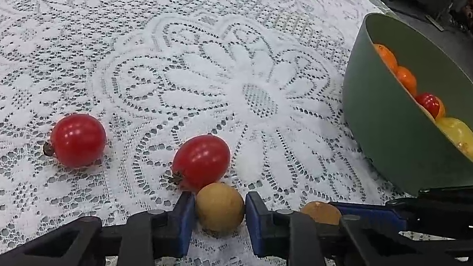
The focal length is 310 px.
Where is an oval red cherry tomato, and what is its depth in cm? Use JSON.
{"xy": [202, 161], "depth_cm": 16.7}
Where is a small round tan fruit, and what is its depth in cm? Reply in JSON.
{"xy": [221, 208], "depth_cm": 14.4}
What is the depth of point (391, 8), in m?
2.202
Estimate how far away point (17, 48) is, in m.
0.202
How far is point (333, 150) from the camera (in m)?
0.241
